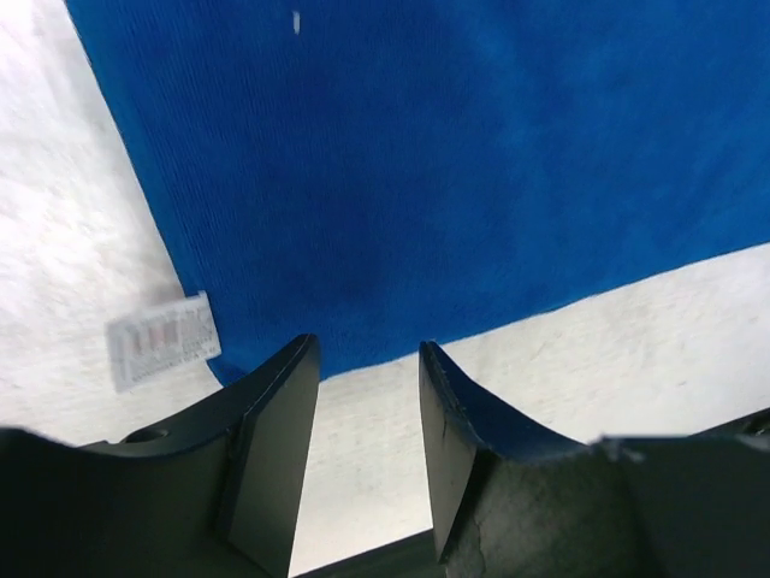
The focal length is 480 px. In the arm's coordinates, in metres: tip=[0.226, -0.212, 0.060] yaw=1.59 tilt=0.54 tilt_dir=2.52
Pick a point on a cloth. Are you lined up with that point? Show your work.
Cloth: pixel (378, 177)
Where the gripper would land: (334, 292)
Gap right in the image ≈ 0.018 m
Gap up in the image ≈ 0.045 m
Image right, in the arm's axes = (cos(yaw), sin(yaw)) = (cos(1.59), sin(1.59)) = (-0.019, 1.000)
Image up, in the arm's axes = (-sin(yaw), cos(yaw)) = (-1.000, -0.019)
Move = gap right · image right + gap up · image up = 0.018 · (-0.019, 1.000) + 0.045 · (-1.000, -0.019) = (-0.045, 0.017) m
Target = tip + move = (0.226, -0.212) + (-0.045, 0.017) = (0.181, -0.195) m
Distance to move = √((-0.045)² + 0.017²) = 0.048 m
Lined up (within 0.02 m)? 0.048 ≥ 0.02, so no
